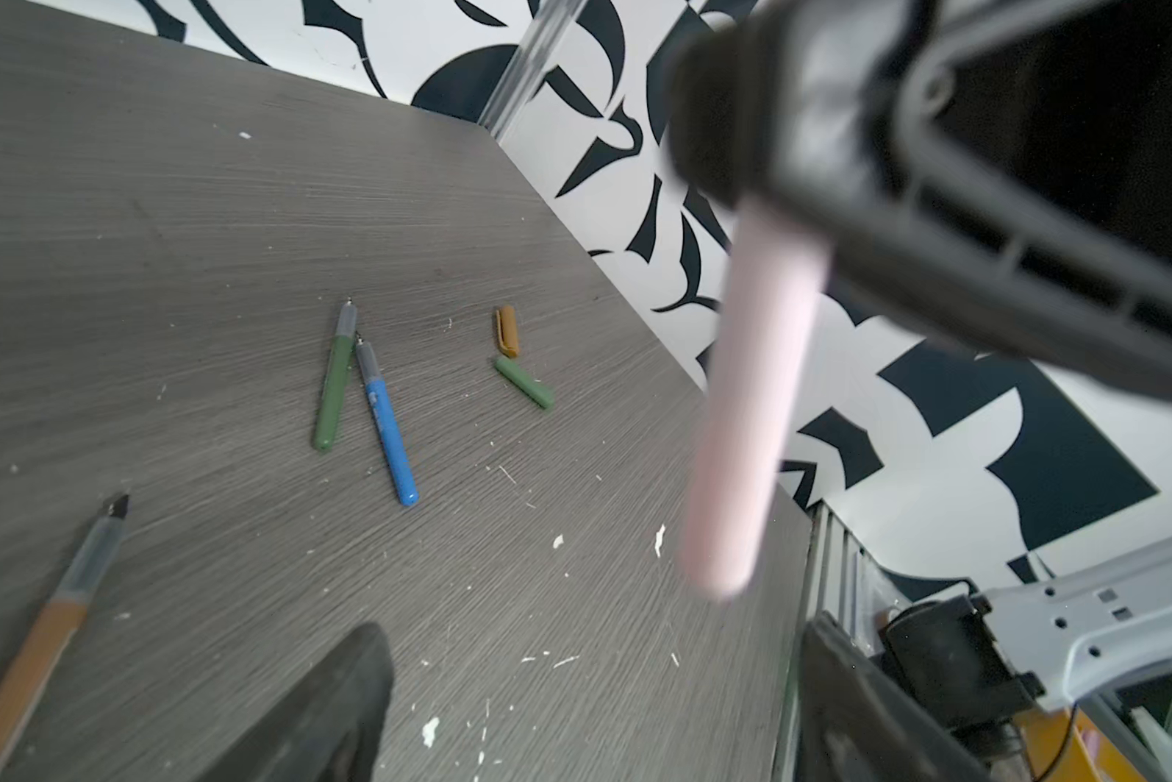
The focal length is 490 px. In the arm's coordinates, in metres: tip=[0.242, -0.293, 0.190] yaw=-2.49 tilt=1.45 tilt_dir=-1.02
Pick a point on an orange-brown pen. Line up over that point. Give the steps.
Orange-brown pen: at (43, 655)
Going straight down, the gripper lands at: (581, 653)
Error right in the picture ≈ -0.100 m
Error up in the picture ≈ 0.035 m
Picture right, in the arm's axes = (cos(yaw), sin(yaw)) = (cos(-2.49), sin(-2.49)) = (-0.795, -0.606)
Picture up, in the arm's axes = (-sin(yaw), cos(yaw)) = (0.606, -0.795)
Move = error right × picture right + error up × picture up = -0.100 × (-0.795, -0.606) + 0.035 × (0.606, -0.795) = (0.101, 0.033) m
Goal = tip + move = (0.242, -0.293) + (0.101, 0.033) = (0.343, -0.260) m
Length of the move = √(0.101² + 0.033²) = 0.106 m
Lined up before the move (within 0.02 m)? 0.106 ≥ 0.02, so no
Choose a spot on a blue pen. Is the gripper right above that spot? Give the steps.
Blue pen: at (388, 438)
Going straight down, the gripper lands at: (581, 653)
Error right in the picture ≈ -0.027 m
Error up in the picture ≈ 0.177 m
Picture right, in the arm's axes = (cos(yaw), sin(yaw)) = (cos(-2.49), sin(-2.49)) = (-0.795, -0.606)
Picture up, in the arm's axes = (-sin(yaw), cos(yaw)) = (0.606, -0.795)
Move = error right × picture right + error up × picture up = -0.027 × (-0.795, -0.606) + 0.177 × (0.606, -0.795) = (0.129, -0.124) m
Goal = tip + move = (0.242, -0.293) + (0.129, -0.124) = (0.371, -0.417) m
Length of the move = √(0.129² + (-0.124)²) = 0.179 m
Lined up (within 0.02 m)? 0.179 ≥ 0.02, so no
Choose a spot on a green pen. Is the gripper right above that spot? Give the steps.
Green pen: at (335, 388)
Going straight down, the gripper lands at: (581, 653)
Error right in the picture ≈ -0.067 m
Error up in the picture ≈ 0.194 m
Picture right, in the arm's axes = (cos(yaw), sin(yaw)) = (cos(-2.49), sin(-2.49)) = (-0.795, -0.606)
Picture up, in the arm's axes = (-sin(yaw), cos(yaw)) = (0.606, -0.795)
Move = error right × picture right + error up × picture up = -0.067 × (-0.795, -0.606) + 0.194 × (0.606, -0.795) = (0.171, -0.114) m
Goal = tip + move = (0.242, -0.293) + (0.171, -0.114) = (0.413, -0.407) m
Length of the move = √(0.171² + (-0.114)²) = 0.206 m
Lined up (within 0.02 m)? 0.206 ≥ 0.02, so no
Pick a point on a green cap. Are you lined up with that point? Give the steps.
Green cap: at (524, 384)
Going straight down, the gripper lands at: (581, 653)
Error right in the picture ≈ 0.059 m (measured in the arm's xy plane; from this camera angle, the point appears left of the landing spot)
Error up in the picture ≈ 0.296 m
Picture right, in the arm's axes = (cos(yaw), sin(yaw)) = (cos(-2.49), sin(-2.49)) = (-0.795, -0.606)
Picture up, in the arm's axes = (-sin(yaw), cos(yaw)) = (0.606, -0.795)
Move = error right × picture right + error up × picture up = 0.059 × (-0.795, -0.606) + 0.296 × (0.606, -0.795) = (0.132, -0.271) m
Goal = tip + move = (0.242, -0.293) + (0.132, -0.271) = (0.374, -0.564) m
Length of the move = √(0.132² + (-0.271)²) = 0.301 m
Lined up (within 0.02 m)? 0.301 ≥ 0.02, so no
